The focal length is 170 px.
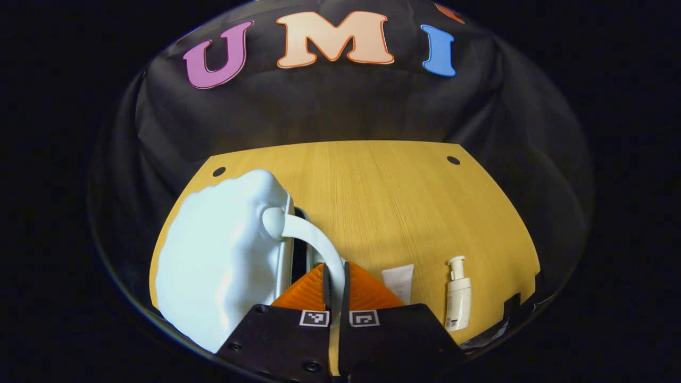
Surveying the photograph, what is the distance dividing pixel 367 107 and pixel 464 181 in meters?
0.42

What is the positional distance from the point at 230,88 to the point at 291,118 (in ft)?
0.89

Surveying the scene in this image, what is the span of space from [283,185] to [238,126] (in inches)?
14.46

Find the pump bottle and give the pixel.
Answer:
(458, 295)

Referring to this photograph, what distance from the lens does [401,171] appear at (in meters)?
0.44

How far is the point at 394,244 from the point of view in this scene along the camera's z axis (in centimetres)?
28.4

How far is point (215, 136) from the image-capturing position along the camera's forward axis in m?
0.51

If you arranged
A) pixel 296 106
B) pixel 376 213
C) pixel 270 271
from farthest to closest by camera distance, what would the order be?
pixel 296 106
pixel 376 213
pixel 270 271

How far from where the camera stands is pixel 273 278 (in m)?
0.12

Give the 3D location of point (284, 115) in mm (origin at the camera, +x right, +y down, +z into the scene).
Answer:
(-194, -311, 504)

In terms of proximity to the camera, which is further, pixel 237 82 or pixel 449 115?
pixel 449 115

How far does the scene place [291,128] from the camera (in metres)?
0.55

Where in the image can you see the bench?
(383,202)

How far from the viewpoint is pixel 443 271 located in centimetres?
23.4

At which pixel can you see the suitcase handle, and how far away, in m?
(319, 244), 0.130 m

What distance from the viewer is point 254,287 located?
0.345ft

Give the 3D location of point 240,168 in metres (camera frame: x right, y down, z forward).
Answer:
(-0.312, -0.091, 0.458)

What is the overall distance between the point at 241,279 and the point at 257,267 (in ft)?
0.06

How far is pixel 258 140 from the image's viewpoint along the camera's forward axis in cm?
56.8

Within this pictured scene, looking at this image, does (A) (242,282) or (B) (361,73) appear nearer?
(A) (242,282)
